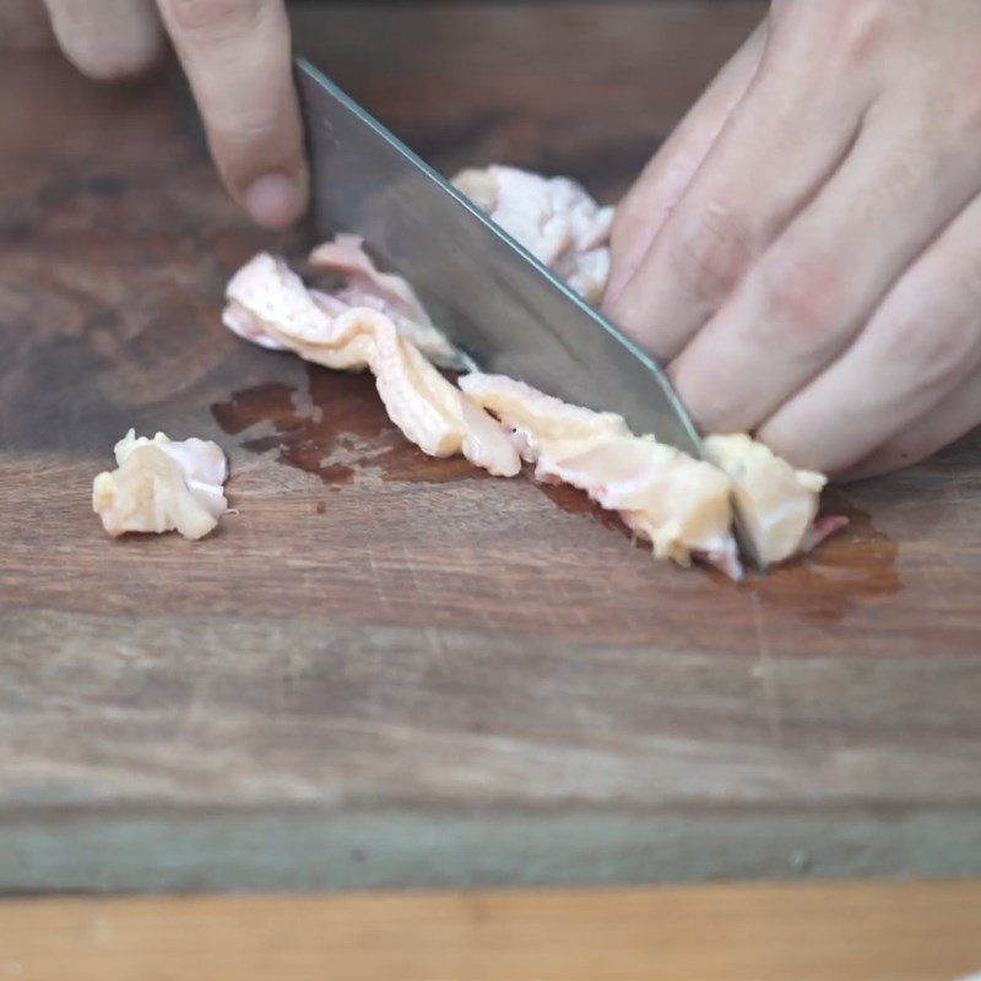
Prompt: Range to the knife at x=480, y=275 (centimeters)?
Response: 37.4cm

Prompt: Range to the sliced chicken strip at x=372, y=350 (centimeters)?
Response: 37.3cm

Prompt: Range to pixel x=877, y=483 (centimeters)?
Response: 35.6cm

